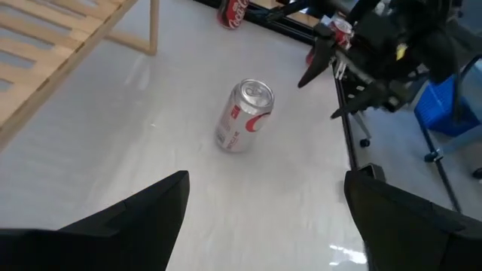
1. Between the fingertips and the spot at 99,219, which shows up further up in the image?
the fingertips
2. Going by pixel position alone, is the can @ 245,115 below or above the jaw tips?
above
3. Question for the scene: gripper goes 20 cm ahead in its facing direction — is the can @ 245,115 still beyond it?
yes
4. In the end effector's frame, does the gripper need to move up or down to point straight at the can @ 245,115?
down
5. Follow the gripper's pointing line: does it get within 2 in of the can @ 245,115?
yes
